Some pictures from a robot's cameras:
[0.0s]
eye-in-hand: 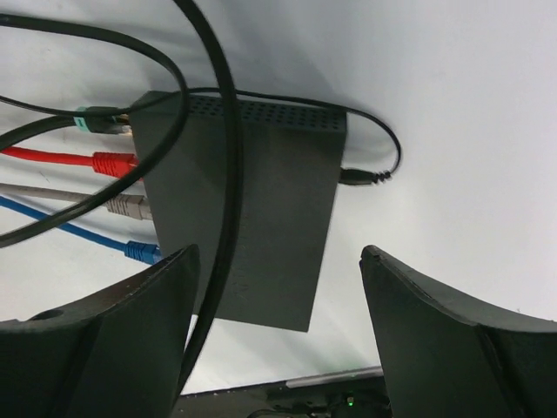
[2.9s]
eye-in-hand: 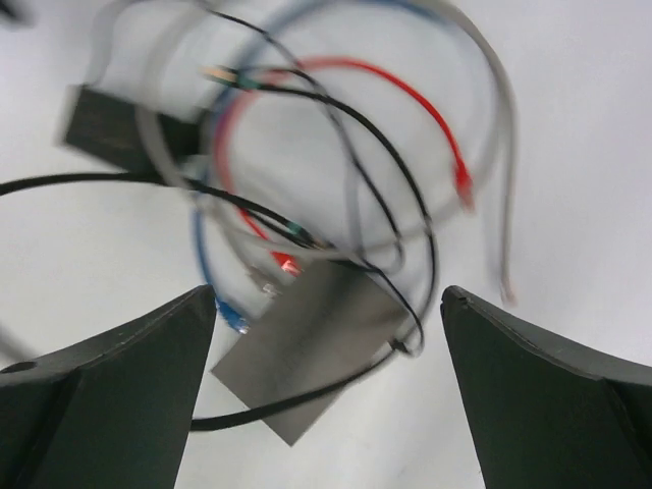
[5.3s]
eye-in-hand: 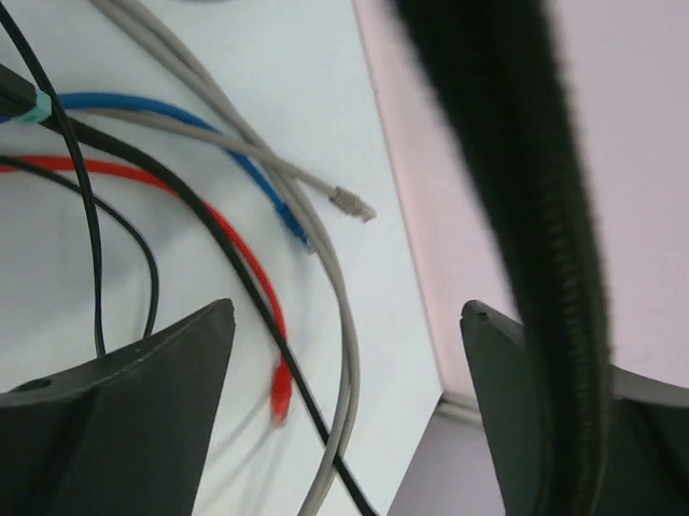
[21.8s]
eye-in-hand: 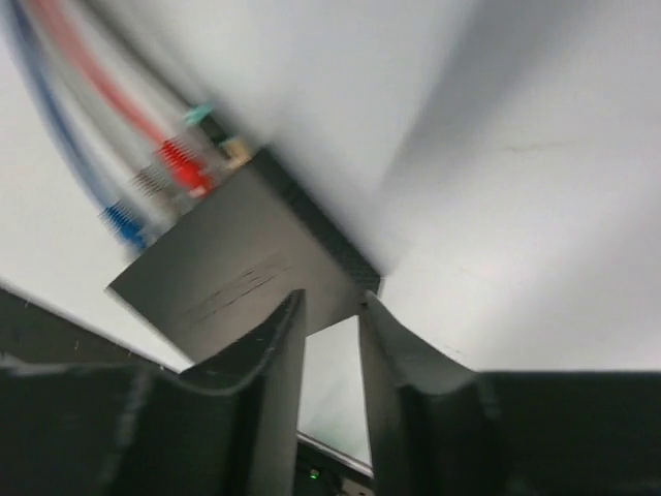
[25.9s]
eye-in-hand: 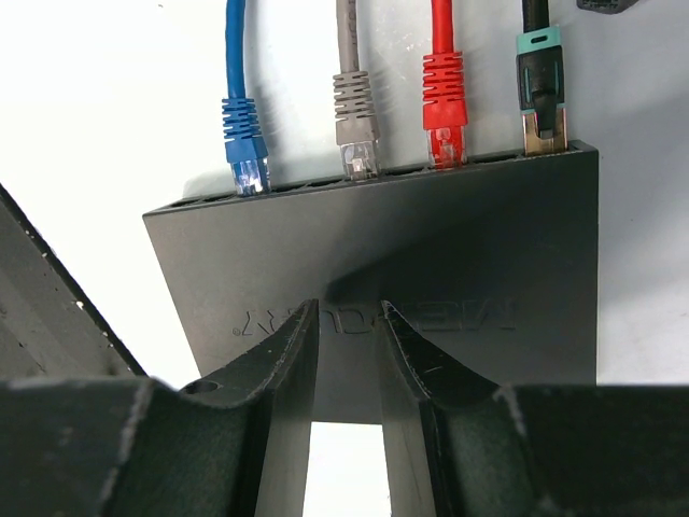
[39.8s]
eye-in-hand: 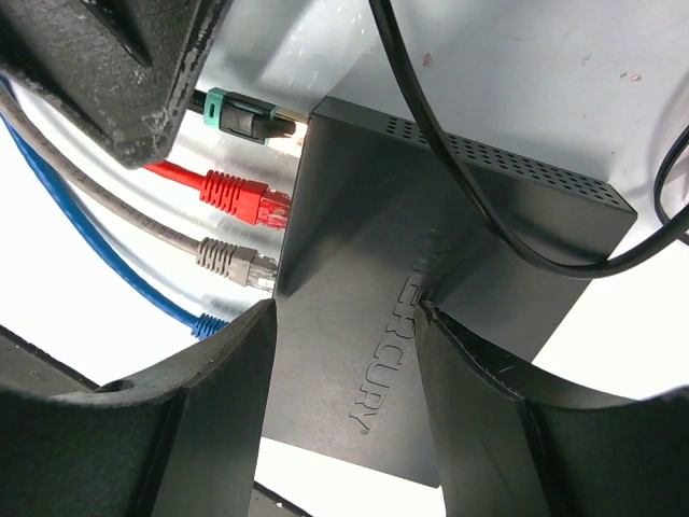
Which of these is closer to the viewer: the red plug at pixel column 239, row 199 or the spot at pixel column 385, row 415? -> That's the red plug at pixel column 239, row 199.
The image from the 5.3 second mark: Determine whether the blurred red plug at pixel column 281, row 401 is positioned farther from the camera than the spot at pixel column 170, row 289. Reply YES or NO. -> YES
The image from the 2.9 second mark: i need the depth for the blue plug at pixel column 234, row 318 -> The blue plug at pixel column 234, row 318 sits about 0.364m away.
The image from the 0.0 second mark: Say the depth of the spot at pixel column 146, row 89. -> I'd estimate 0.179m.
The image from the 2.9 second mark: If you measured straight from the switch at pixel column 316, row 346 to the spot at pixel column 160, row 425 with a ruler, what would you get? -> 0.251m
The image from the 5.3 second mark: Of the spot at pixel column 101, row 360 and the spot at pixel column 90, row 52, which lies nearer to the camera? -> The nearer one is the spot at pixel column 101, row 360.
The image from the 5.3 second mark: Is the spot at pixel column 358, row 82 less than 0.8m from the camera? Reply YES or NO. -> YES
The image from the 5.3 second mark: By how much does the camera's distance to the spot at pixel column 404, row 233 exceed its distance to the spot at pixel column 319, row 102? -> Around 0.136m deeper.
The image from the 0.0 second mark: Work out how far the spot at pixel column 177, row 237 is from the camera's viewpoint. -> About 0.204m from the camera.
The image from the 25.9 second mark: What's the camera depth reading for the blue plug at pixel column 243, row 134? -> 0.156m, roughly.
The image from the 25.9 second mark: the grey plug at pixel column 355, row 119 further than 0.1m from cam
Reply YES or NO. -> YES
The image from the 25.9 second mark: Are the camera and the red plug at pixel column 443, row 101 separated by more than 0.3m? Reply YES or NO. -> NO
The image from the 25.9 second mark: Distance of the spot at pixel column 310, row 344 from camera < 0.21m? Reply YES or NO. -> YES
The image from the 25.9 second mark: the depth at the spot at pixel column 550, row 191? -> 0.125m.
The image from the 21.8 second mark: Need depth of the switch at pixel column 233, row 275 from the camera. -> It's roughly 0.241m from the lens.
